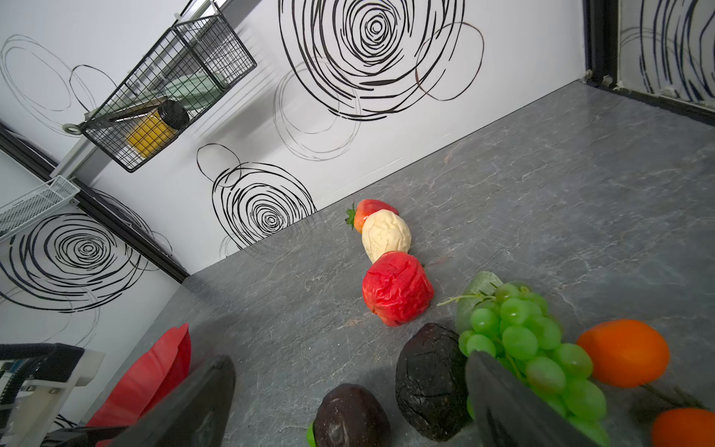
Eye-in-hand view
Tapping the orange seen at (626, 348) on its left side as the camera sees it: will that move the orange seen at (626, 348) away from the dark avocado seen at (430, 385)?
yes
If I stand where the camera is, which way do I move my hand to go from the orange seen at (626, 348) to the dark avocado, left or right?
left
